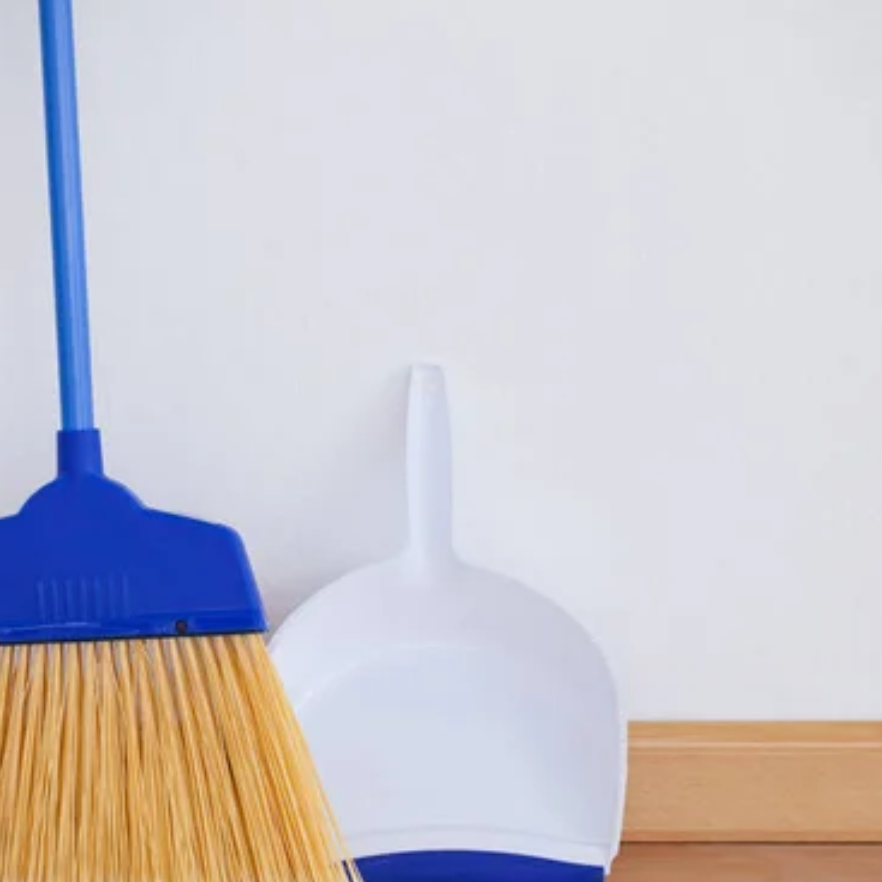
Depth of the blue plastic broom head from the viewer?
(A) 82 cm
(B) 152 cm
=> B
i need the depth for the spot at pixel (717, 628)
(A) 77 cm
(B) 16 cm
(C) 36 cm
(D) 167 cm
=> D
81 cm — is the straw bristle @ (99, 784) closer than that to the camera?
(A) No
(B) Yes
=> A
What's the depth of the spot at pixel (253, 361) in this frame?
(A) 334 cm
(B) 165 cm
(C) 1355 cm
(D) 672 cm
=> B
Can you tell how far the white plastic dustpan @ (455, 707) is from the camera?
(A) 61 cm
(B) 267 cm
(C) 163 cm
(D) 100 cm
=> C
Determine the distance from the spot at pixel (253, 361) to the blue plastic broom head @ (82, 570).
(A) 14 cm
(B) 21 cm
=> B
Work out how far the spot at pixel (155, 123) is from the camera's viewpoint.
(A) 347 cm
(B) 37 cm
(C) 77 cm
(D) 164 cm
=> D
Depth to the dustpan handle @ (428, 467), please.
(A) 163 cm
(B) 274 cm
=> A
